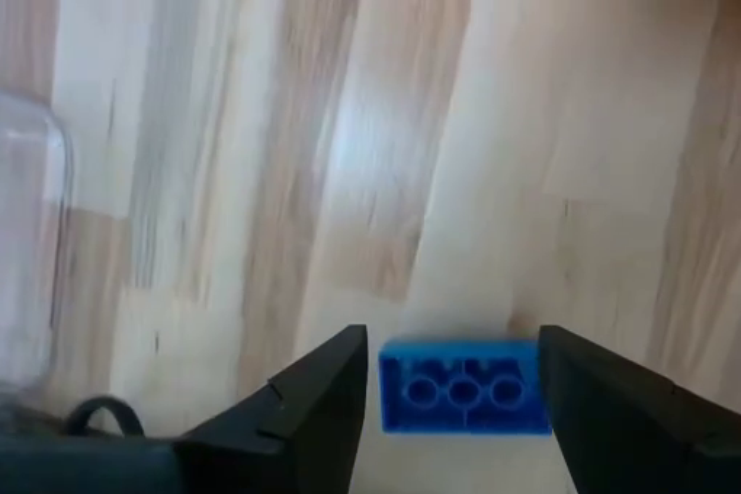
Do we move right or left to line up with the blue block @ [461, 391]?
right
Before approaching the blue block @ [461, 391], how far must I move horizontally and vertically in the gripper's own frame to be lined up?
1.1 centimeters to the right, 5.3 centimeters down
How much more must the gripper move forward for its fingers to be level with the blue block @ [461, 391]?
about 5.8 centimeters
